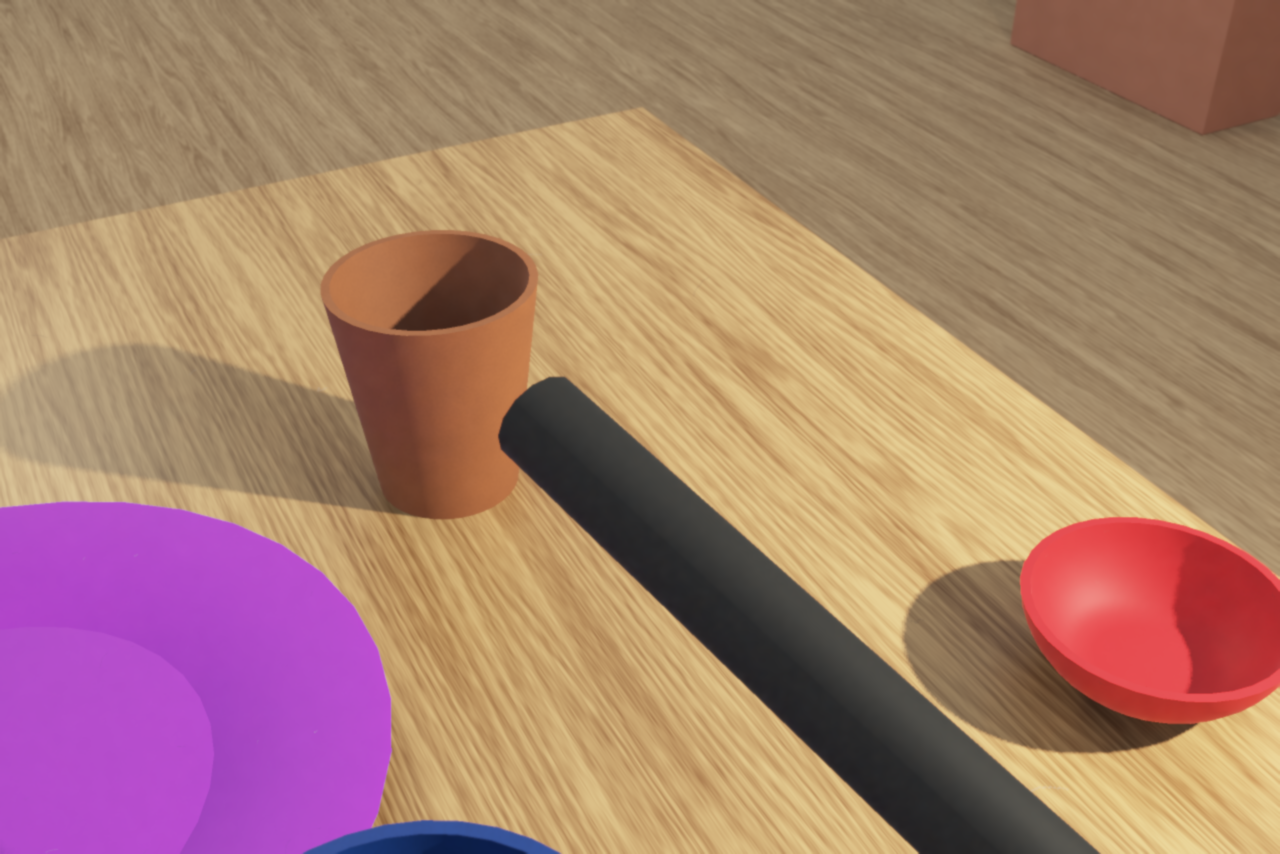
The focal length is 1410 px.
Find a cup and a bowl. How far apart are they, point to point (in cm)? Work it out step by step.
Cup: pixel (435, 375), depth: about 45.4 cm
Bowl: pixel (1155, 618), depth: about 45.0 cm
Gap in the image plane: about 24.3 cm
Depth gap = 45.4 - 45.0 = 0.4 cm
Straight-line distance = sqrt(gap in the image plane^2 + depth gap^2) = sqrt(24.3^2 + 0.4^2) = 24.3 cm
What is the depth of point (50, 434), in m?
0.542
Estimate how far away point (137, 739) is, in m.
0.409
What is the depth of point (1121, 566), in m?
0.455
